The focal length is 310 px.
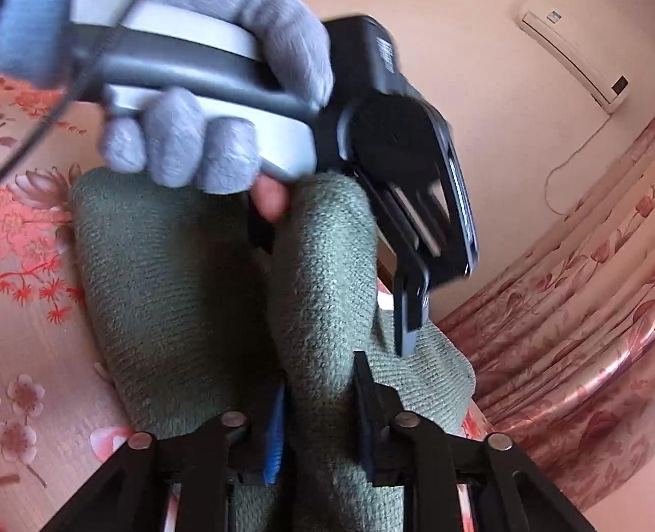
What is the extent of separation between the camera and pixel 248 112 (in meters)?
0.101

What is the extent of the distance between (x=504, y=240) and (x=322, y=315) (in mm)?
1741

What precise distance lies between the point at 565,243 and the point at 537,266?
0.565 ft

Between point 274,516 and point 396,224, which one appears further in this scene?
point 396,224

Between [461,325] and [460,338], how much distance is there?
131 mm

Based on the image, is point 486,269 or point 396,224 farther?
point 486,269

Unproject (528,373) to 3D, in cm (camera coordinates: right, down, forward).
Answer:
(47.4, 24.6, 58.3)

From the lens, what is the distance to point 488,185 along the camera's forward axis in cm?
154.0

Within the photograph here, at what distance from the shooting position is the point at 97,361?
0.108m

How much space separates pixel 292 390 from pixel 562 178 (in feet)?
6.318

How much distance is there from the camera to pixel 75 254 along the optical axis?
13.0 cm

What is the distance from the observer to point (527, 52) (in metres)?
1.310

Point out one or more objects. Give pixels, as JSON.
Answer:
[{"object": "pink flowered curtain", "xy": [595, 304]}, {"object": "air conditioner", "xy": [576, 59]}]

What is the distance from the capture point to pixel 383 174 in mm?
133

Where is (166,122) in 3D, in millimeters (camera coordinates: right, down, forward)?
(-49, -45, 78)

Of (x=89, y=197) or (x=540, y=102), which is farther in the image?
(x=540, y=102)

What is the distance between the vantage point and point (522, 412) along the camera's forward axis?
0.452m

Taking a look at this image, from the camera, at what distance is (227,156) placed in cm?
9.2
